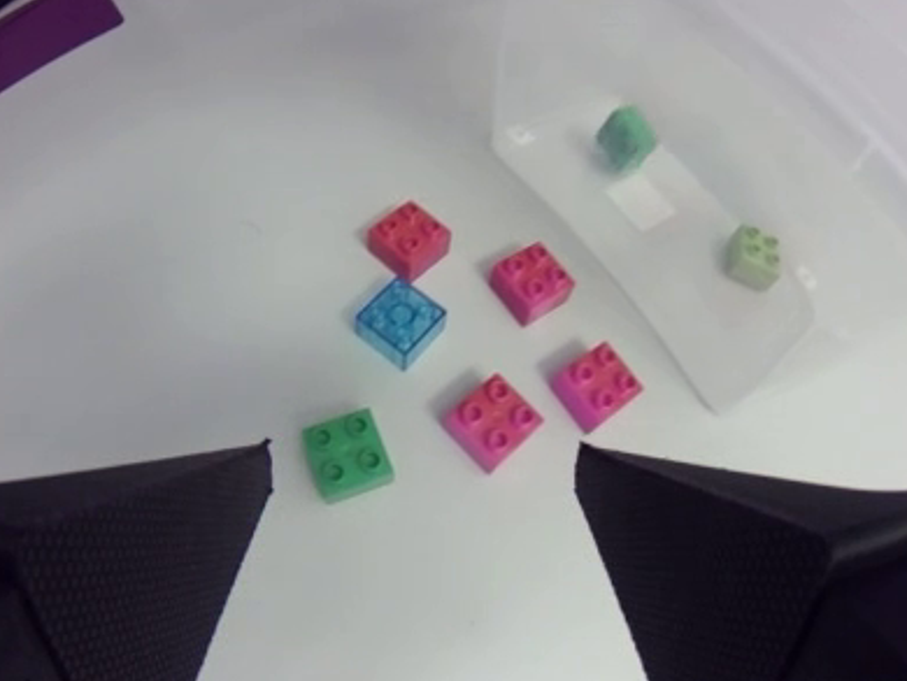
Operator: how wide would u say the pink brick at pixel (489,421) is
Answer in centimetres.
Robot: 3.4
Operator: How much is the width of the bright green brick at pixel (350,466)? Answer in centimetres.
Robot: 3.3
